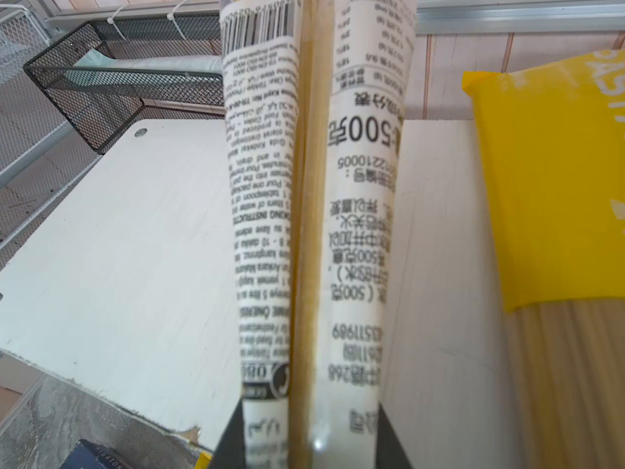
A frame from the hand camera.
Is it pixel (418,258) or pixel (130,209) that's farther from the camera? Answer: Pixel (130,209).
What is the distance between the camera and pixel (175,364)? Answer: 15.8 cm.
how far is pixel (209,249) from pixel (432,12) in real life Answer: 24.5 cm.
